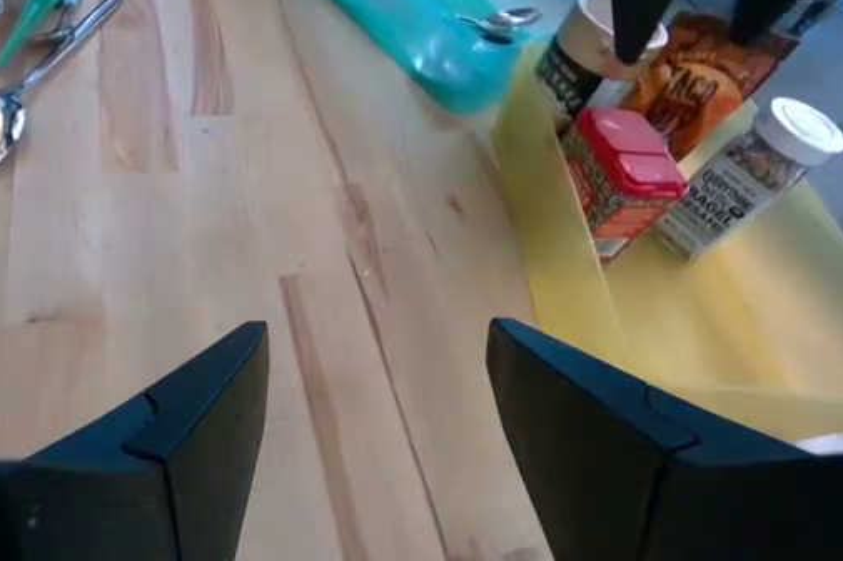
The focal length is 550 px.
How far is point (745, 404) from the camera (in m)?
0.264
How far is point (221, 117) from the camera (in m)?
0.358
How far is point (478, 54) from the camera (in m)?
0.399
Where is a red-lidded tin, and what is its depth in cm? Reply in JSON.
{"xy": [630, 182], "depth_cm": 28.8}
